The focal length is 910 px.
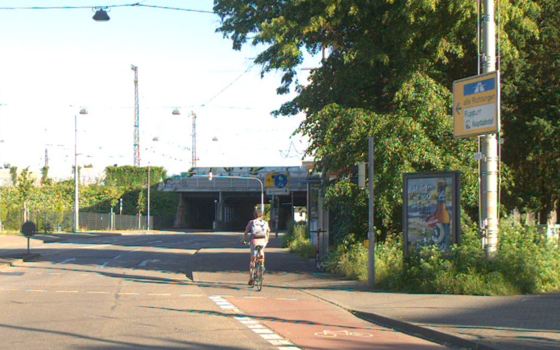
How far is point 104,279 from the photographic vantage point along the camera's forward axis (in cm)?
2415

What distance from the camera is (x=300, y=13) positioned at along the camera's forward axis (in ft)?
83.7

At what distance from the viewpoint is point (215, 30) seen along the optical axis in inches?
1149

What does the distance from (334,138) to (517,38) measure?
593cm

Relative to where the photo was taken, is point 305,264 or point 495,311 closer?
point 495,311

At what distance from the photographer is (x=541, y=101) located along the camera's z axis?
28.1 metres

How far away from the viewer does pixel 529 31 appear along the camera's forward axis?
26.5 m

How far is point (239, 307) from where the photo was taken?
16798mm

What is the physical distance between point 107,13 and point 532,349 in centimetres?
2305

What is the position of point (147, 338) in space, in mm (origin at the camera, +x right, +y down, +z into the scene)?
(-1715, 2016, 11661)

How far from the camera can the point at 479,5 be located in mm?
23176

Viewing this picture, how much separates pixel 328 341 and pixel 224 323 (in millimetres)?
2568

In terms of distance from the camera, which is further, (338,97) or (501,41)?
(338,97)

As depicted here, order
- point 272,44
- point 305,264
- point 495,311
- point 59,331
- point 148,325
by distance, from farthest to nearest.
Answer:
point 305,264, point 272,44, point 495,311, point 148,325, point 59,331

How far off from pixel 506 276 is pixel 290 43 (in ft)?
29.3

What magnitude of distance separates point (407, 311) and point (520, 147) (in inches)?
567

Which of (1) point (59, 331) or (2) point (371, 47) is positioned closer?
(1) point (59, 331)

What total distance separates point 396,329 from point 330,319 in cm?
178

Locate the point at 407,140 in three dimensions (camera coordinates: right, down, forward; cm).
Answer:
(349, -90, 2530)

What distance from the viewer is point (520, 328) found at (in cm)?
1273

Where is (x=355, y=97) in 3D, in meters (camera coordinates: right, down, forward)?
(2.20, -2.14, 26.80)

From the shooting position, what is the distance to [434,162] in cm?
2571

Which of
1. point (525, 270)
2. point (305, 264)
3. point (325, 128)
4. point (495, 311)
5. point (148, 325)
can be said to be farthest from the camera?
point (305, 264)
